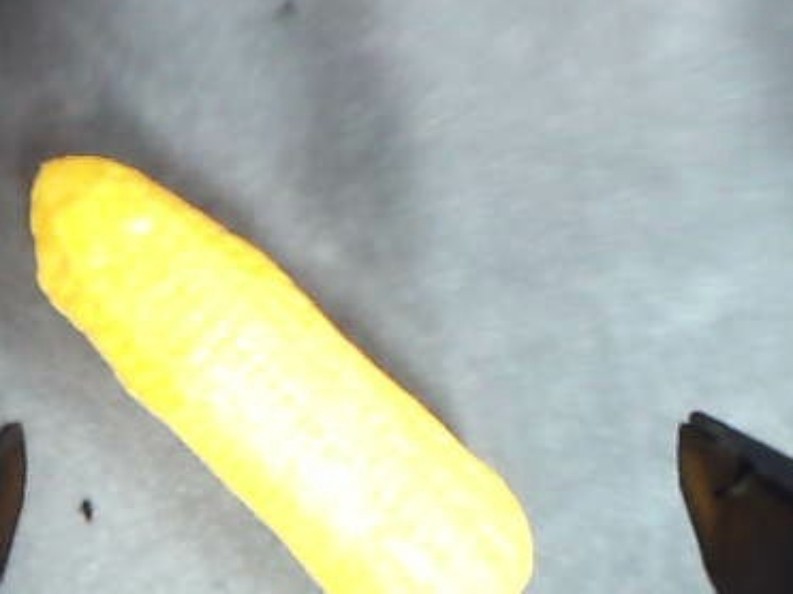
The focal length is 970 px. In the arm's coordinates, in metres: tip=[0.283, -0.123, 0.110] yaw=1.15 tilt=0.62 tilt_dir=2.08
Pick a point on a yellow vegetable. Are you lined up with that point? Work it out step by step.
Yellow vegetable: pixel (287, 400)
Spot straight below the gripper: (220, 451)
Error right in the picture ≈ 0.011 m
Error up in the picture ≈ 0.009 m
Picture right, in the arm's axes = (cos(yaw), sin(yaw)) = (cos(1.15), sin(1.15)) = (0.408, 0.913)
Picture up, in the arm's axes = (-sin(yaw), cos(yaw)) = (-0.913, 0.408)
Move = error right × picture right + error up × picture up = 0.011 × (0.408, 0.913) + 0.009 × (-0.913, 0.408) = (-0.004, 0.014) m
New position = tip + move = (0.283, -0.123) + (-0.004, 0.014) = (0.279, -0.109) m
Distance to move = √((-0.004)² + 0.014²) = 0.015 m
Lined up (within 0.02 m)? 0.015 < 0.02, so yes
